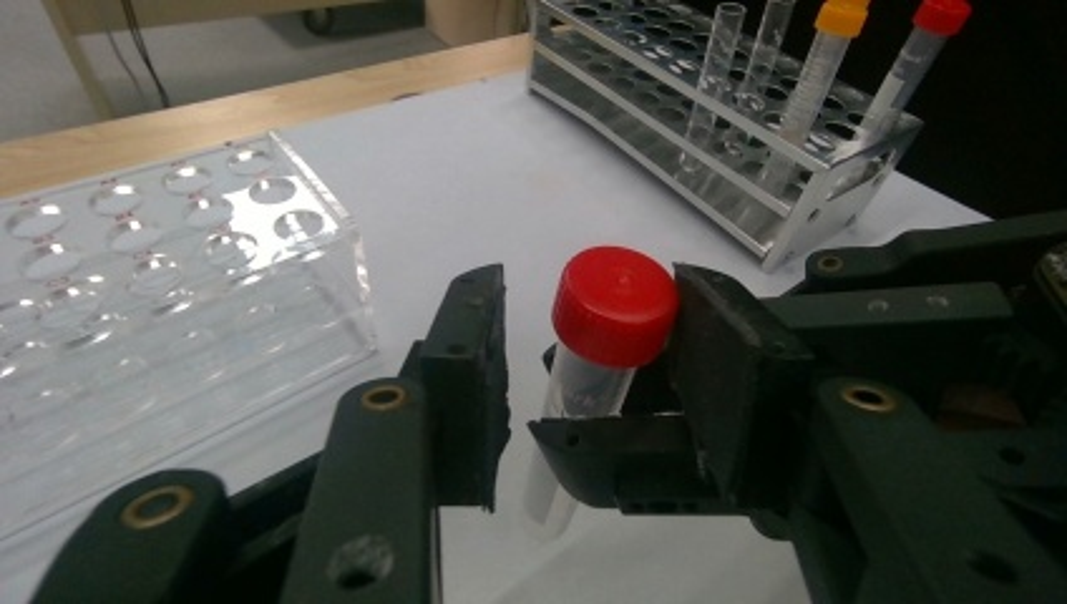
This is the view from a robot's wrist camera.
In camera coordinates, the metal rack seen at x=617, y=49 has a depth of 35 centimeters.
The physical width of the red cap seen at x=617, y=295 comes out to 2 centimeters.
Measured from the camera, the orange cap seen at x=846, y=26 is 26 centimeters away.
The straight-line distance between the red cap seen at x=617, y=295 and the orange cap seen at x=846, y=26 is 26 centimeters.
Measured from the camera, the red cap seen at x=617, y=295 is 9 centimeters away.
